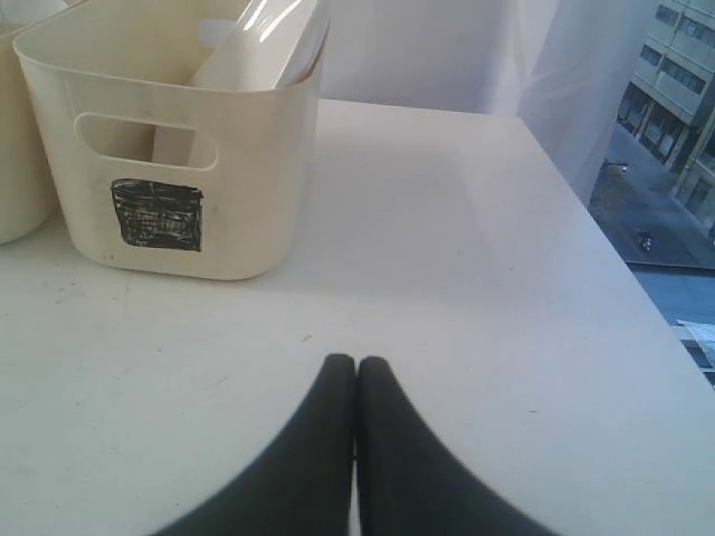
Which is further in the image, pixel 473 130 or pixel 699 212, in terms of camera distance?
pixel 699 212

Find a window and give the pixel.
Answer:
(670, 168)

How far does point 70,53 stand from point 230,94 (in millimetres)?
170

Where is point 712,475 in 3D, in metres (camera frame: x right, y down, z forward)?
(0.195, 0.127, 0.305)

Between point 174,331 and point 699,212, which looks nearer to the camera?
point 174,331

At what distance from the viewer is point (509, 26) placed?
0.727 metres

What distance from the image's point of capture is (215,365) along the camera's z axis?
1.094ft

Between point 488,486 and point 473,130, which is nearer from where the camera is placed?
point 488,486

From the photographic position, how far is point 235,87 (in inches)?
19.32

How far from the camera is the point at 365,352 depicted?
0.355 metres

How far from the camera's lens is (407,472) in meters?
0.074

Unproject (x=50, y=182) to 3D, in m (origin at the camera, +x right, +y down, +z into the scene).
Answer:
(-0.224, -0.045, 0.406)

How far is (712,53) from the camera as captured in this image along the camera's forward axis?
2182mm

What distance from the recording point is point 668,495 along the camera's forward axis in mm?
292

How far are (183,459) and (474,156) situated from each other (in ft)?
1.476

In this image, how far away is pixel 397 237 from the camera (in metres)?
0.469

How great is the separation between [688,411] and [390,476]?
0.342 m

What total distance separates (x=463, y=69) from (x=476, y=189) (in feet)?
0.907
